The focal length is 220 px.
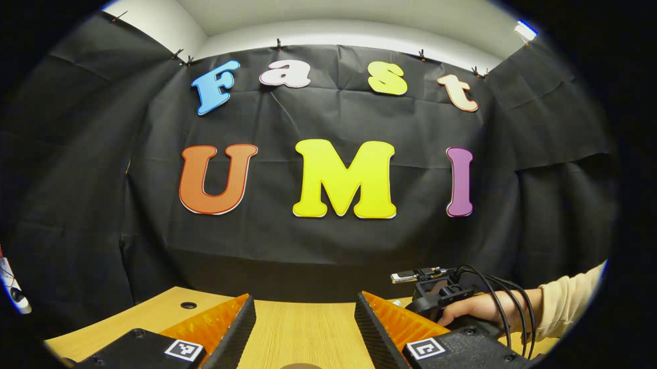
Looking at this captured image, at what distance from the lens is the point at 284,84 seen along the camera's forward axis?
0.765 meters

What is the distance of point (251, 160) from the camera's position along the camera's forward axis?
67.0 cm

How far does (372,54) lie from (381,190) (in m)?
0.807

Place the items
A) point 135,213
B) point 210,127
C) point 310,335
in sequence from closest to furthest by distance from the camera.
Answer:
point 310,335 < point 135,213 < point 210,127

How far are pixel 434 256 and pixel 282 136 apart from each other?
2.360 ft

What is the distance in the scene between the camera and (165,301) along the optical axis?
384 mm

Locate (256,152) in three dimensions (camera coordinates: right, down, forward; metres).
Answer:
(-0.237, -0.125, 0.679)

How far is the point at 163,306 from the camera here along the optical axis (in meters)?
0.353

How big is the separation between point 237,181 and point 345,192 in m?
0.351

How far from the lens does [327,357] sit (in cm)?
28.7

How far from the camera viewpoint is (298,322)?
43.8 centimetres

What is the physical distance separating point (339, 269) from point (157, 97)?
1051 mm

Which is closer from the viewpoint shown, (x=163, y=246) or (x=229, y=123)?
(x=163, y=246)

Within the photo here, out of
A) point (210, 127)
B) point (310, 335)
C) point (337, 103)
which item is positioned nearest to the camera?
point (310, 335)

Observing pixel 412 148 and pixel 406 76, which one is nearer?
pixel 412 148

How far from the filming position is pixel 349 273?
0.613 m

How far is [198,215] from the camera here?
58.6cm

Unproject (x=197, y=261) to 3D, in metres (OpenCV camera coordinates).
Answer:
(-0.420, 0.274, 0.546)

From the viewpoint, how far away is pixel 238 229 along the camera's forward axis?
1.965 feet

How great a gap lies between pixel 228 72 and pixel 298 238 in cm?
85.9

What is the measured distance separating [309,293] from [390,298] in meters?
0.284

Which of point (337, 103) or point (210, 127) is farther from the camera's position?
point (337, 103)

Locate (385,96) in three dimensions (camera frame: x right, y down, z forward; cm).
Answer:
(24.5, -42.4, 80.3)
